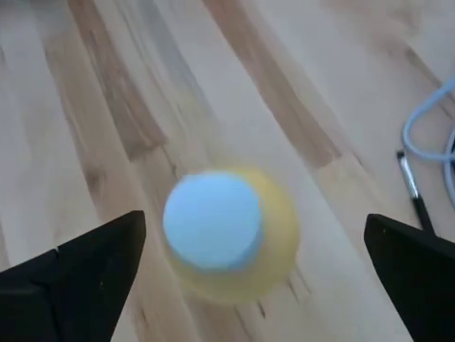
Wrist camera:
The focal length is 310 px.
1. how to center the jaws on the yellow squeeze bottle at (x=230, y=217)? left or right, up or down, how much
Give it in mm. No need to be exact. Reply in plain English.
Correction is 10 mm to the left and 14 mm up.
